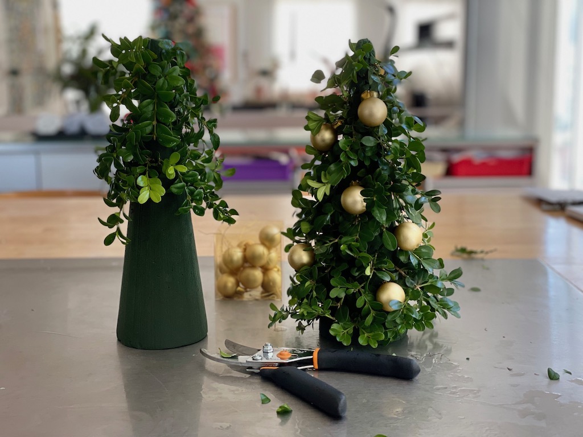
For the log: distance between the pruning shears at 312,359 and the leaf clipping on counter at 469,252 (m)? Approximately 0.522 m.
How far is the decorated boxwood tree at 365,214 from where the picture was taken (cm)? Approximately 96.4 cm.
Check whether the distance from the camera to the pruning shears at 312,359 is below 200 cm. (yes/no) yes
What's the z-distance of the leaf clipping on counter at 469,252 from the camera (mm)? The depth is 1397 mm.
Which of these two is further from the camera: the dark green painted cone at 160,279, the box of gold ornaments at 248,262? The box of gold ornaments, I'd say.
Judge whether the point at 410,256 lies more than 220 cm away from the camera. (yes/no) no
